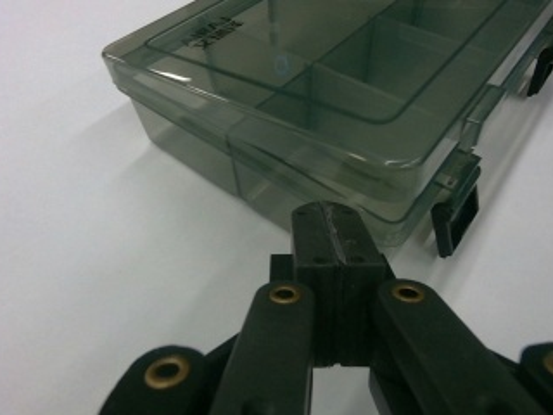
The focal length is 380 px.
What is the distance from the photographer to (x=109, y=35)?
0.808 ft

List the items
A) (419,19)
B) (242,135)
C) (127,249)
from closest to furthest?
(242,135)
(127,249)
(419,19)

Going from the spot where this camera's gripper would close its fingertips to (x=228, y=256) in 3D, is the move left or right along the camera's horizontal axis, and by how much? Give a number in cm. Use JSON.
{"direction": "left", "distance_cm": 3.2}

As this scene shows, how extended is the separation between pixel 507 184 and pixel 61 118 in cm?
21.8

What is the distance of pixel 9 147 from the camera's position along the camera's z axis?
184 mm

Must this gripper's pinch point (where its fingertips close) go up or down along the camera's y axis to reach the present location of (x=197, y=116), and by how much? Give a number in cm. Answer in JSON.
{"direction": "up", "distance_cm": 3.9}

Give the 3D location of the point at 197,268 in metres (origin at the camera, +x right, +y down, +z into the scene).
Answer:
(-0.029, 0.023, 0.141)

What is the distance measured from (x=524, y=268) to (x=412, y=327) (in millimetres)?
102

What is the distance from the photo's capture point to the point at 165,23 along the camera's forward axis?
165 millimetres

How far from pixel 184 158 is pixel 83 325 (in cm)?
7.7

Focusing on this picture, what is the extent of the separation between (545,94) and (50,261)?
0.251m

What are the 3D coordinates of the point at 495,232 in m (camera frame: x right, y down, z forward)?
(0.087, 0.010, 0.144)

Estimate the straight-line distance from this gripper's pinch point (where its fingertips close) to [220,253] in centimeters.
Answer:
4.8

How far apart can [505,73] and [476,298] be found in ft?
0.277

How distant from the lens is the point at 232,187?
0.509ft

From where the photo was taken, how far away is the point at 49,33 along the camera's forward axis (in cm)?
25.0

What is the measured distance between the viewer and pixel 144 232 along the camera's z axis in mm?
151

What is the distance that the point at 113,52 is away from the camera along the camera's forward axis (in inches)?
5.96

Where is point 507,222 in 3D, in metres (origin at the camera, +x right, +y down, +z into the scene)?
(0.093, 0.006, 0.147)

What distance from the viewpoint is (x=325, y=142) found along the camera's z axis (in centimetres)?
10.6

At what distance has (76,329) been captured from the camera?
0.421 ft

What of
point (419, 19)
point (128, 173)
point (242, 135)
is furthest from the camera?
point (419, 19)

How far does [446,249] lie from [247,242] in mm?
73

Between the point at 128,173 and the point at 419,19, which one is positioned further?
the point at 419,19

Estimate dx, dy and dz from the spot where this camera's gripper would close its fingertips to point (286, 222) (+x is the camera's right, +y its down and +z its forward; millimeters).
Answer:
(-11, -2, 32)

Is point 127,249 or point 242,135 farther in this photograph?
point 127,249

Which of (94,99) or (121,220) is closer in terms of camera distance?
(121,220)
